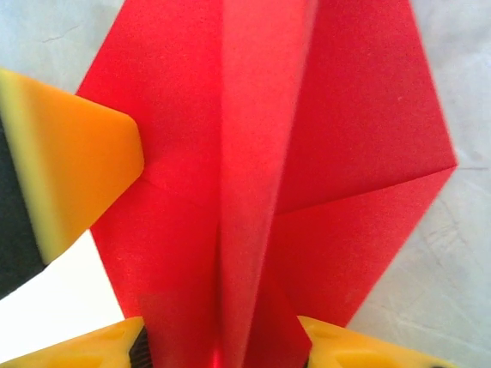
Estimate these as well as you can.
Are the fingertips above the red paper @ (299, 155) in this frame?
No.
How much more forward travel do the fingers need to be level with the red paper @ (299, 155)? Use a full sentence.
Measured along the approach axis, the fingertips are short of the red paper @ (299, 155) by 1.2 centimeters.
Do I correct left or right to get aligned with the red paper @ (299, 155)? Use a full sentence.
The red paper @ (299, 155) is positioned to the gripper's right.
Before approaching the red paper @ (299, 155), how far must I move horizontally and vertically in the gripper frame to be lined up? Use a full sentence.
The sideways and vertical offset from the gripper's axis to the red paper @ (299, 155) is 2.0 centimeters to the right and 4.7 centimeters up.
